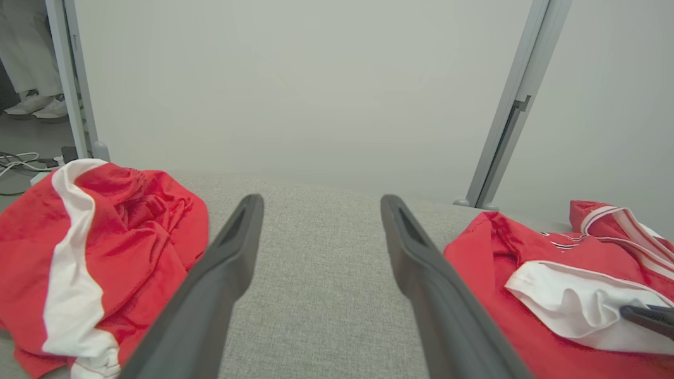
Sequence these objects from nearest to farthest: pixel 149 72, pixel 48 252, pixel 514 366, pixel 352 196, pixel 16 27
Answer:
pixel 514 366, pixel 48 252, pixel 352 196, pixel 149 72, pixel 16 27

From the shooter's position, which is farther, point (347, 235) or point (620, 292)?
point (347, 235)

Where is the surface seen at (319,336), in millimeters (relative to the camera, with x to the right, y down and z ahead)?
(-13, 109, 232)

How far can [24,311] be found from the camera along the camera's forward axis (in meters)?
0.194

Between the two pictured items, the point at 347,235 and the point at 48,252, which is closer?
the point at 48,252

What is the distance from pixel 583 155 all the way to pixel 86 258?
0.881m

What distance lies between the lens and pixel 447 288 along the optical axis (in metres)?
0.070

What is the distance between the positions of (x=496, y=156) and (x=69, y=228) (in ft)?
2.520

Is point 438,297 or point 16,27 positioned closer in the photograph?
point 438,297

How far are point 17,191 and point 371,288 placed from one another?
1.186 metres

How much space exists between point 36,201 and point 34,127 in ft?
5.007

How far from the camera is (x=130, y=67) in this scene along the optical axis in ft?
2.301

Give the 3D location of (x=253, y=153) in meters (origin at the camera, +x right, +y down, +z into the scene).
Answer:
(-0.207, -0.091, 0.770)

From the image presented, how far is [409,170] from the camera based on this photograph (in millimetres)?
748

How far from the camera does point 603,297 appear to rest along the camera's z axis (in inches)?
8.99

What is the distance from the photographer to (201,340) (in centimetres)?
6.2

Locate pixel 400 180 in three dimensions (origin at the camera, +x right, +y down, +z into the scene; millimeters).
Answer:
(156, -23, 762)

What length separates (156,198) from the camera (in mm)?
316

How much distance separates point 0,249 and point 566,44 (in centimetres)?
86.2

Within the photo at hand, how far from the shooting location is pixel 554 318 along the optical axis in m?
0.240

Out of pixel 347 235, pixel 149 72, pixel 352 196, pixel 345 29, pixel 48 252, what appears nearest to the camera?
pixel 48 252

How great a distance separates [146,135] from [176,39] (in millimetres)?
262

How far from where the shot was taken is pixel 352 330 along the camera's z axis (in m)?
0.238
